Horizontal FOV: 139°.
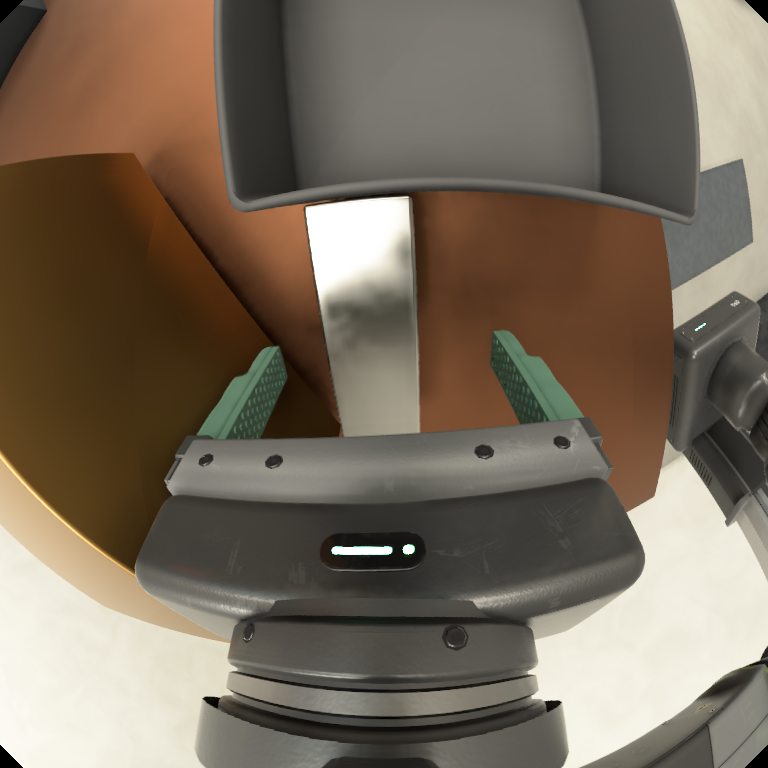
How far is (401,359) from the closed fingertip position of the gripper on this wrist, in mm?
11

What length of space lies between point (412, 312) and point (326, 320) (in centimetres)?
4.4

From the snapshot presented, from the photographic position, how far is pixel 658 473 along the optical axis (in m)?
0.319

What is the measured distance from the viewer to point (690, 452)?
488 mm

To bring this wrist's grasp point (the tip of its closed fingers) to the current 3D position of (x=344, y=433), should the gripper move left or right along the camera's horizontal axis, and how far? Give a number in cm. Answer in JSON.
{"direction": "left", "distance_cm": 2.6}

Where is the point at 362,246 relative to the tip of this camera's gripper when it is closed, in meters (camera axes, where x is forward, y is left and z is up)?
(-0.026, 0.011, 0.048)

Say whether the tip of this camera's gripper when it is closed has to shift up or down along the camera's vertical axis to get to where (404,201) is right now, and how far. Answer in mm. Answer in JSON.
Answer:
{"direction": "up", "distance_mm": 65}

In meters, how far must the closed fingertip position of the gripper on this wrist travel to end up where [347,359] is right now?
0.022

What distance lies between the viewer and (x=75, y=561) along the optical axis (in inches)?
3.10

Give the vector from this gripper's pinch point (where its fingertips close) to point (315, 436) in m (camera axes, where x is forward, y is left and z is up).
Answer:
(0.033, 0.044, -0.049)

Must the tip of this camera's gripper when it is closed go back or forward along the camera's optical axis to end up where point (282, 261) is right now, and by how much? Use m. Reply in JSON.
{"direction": "forward", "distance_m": 0.024}

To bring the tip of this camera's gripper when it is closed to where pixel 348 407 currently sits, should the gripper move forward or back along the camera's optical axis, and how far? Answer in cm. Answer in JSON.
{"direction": "forward", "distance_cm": 2.6}

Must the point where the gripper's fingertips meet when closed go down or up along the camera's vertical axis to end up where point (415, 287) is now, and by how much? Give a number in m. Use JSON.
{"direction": "up", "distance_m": 0.031}

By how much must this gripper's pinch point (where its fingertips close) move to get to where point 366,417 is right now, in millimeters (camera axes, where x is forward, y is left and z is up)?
(30, 12, -36)

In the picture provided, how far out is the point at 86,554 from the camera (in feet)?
0.208

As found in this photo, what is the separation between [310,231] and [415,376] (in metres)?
0.095

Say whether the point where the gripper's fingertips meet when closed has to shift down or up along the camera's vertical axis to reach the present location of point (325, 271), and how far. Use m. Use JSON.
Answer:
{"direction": "up", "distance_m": 0.038}

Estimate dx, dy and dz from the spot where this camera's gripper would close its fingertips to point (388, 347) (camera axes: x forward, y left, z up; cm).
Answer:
(0.3, -0.1, 0.4)

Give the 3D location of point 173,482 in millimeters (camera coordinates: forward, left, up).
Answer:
(67, 55, -26)

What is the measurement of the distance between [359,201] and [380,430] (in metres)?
0.133
